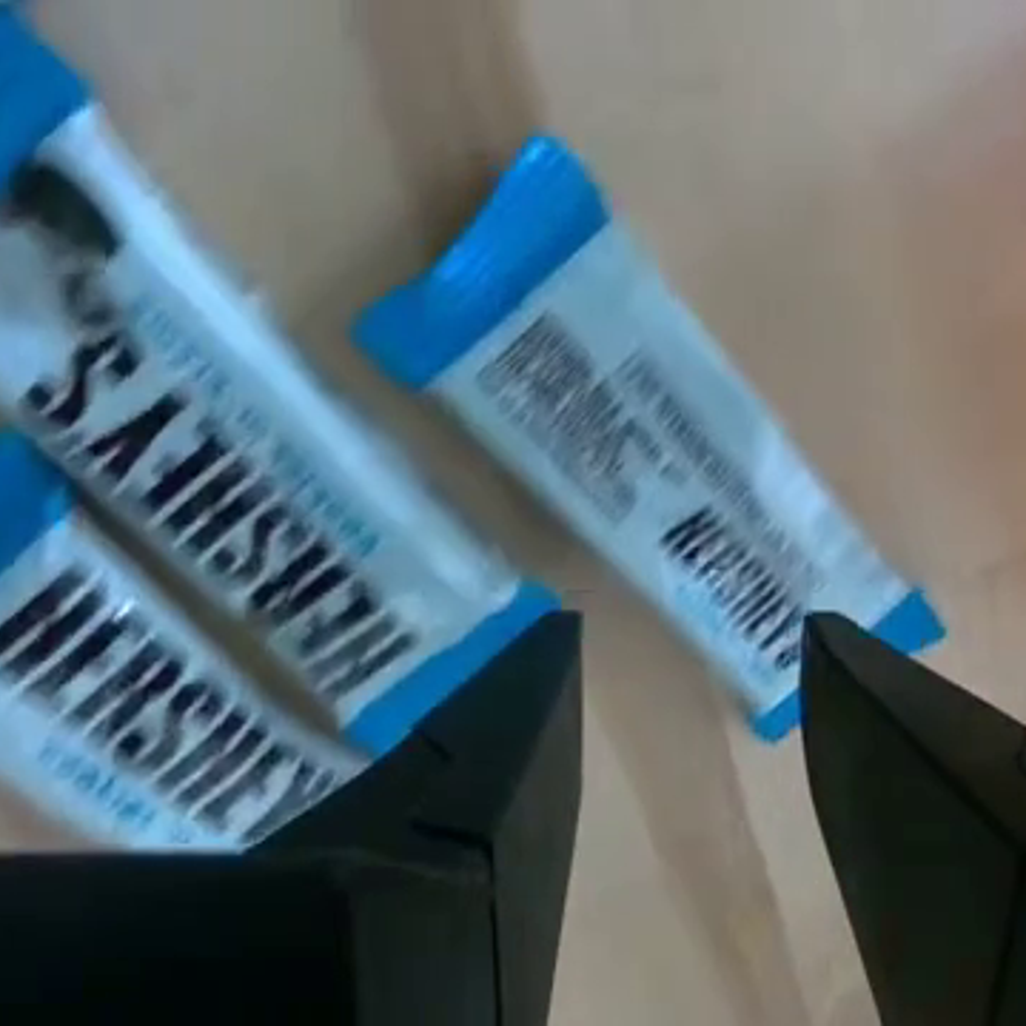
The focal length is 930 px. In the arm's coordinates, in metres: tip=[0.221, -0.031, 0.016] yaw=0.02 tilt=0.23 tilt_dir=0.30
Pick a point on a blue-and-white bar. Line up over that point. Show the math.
Blue-and-white bar: pixel (631, 497)
Going straight down, the gripper lands at: (667, 595)
Offset right in the image ≈ -0.006 m
Offset up in the image ≈ 0.015 m
Image right, in the arm's axes = (cos(yaw), sin(yaw)) = (cos(0.02), sin(0.02)) = (1.000, 0.020)
Image up, in the arm's axes = (-sin(yaw), cos(yaw)) = (-0.020, 1.000)
Move = offset right * image right + offset up * image up = -0.006 * (1.000, 0.020) + 0.015 * (-0.020, 1.000) = (-0.006, 0.015) m
Target = tip + move = (0.221, -0.031) + (-0.006, 0.015) = (0.215, -0.016) m
Length of the move = sqrt((-0.006)^2 + 0.015^2) = 0.016 m
Lined up before moving (within 0.02 m)? 0.016 < 0.02, so yes
